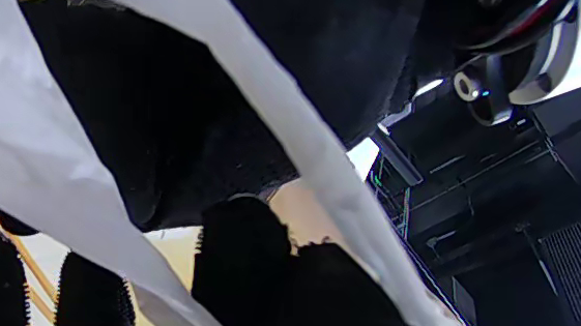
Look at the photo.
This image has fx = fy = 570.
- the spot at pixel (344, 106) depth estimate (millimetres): 152
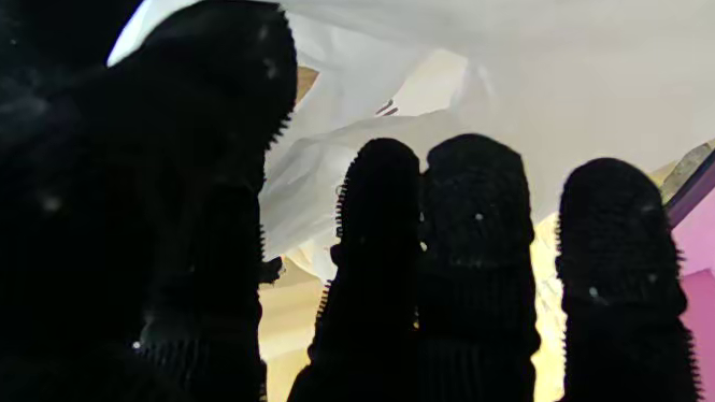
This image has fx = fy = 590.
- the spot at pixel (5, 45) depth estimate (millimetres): 109
